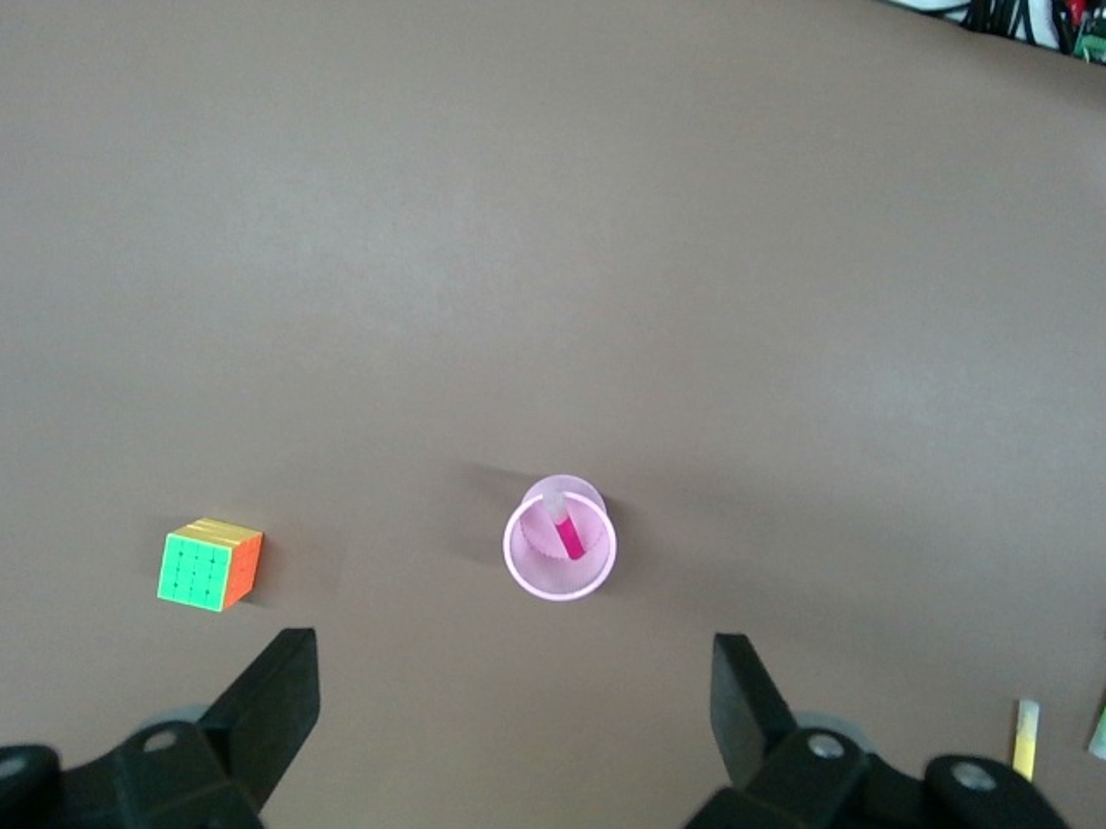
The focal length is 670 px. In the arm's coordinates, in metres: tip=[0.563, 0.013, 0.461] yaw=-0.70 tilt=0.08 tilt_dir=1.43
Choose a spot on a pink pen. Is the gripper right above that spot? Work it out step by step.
Pink pen: pixel (555, 505)
Where the gripper would land: (566, 489)
Error right in the picture ~ -0.010 m
Error up in the picture ~ -0.014 m
Picture right, in the arm's axes = (cos(yaw), sin(yaw)) = (cos(-0.70), sin(-0.70)) = (0.765, -0.644)
Picture up, in the arm's axes = (-sin(yaw), cos(yaw)) = (0.644, 0.765)
Move = error right * picture right + error up * picture up = -0.010 * (0.765, -0.644) + (-0.014) * (0.644, 0.765) = (-0.017, -0.004) m
Target = tip + move = (0.563, 0.013) + (-0.017, -0.004) = (0.546, 0.009) m
Length of the move = sqrt((-0.017)**2 + (-0.004)**2) = 0.017 m
Lined up (within 0.02 m)? 0.017 < 0.02, so yes
